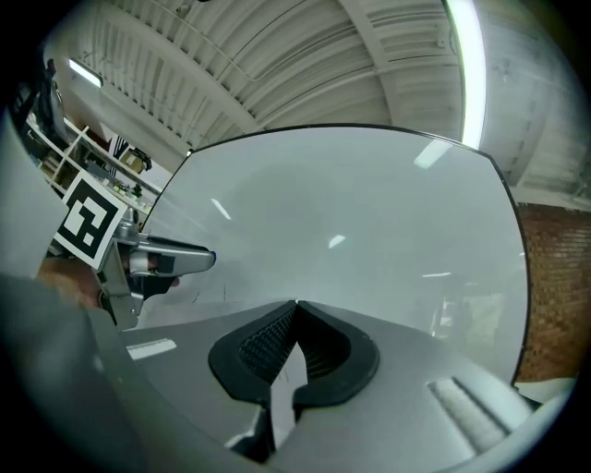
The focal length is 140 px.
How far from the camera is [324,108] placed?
1.16 metres

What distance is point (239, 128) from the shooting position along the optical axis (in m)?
1.64

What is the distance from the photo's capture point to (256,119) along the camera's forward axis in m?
1.46

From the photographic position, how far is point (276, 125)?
1483 mm

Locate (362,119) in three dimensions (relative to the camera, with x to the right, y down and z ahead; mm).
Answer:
(692, -1195, 1148)

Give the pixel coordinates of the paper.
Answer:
(284, 393)

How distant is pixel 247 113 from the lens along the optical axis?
1.37m

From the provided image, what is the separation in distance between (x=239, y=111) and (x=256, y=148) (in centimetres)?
166.6

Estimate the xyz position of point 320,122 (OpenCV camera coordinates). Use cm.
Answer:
(27.5, -125.6, 132.7)

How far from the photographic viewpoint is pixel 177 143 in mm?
1960

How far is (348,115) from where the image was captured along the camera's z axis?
1.16 m

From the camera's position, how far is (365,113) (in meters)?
1.07
